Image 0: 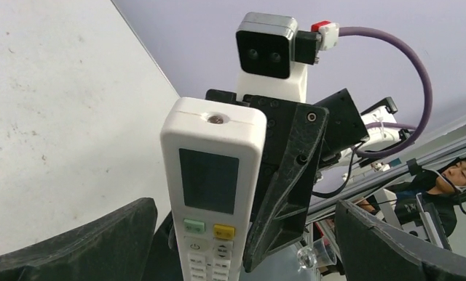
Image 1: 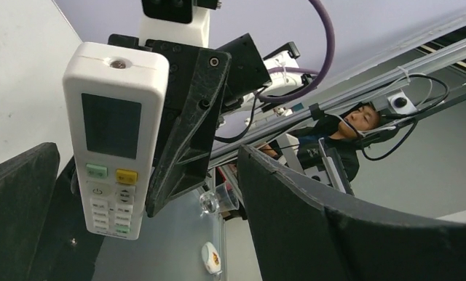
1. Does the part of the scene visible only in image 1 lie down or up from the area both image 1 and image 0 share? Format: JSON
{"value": "down"}
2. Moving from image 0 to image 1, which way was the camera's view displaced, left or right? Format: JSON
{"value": "right"}
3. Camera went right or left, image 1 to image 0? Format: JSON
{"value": "left"}
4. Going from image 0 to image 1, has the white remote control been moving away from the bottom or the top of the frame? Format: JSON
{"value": "the bottom"}
